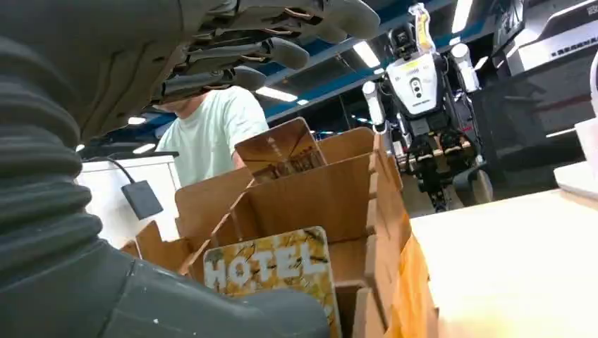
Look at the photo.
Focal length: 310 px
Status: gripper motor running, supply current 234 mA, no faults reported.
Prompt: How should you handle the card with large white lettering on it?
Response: Grip it gently by its edges so that you don't bend it or scratch the printed face.

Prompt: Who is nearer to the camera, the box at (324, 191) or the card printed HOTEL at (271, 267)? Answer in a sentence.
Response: It's the card printed HOTEL.

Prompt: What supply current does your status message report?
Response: 234 mA

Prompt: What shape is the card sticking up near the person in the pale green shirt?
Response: It is a flat rectangle with rounded corners.

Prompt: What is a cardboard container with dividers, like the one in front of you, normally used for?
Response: It is normally used for storing items and keeping them sorted in separate compartments.

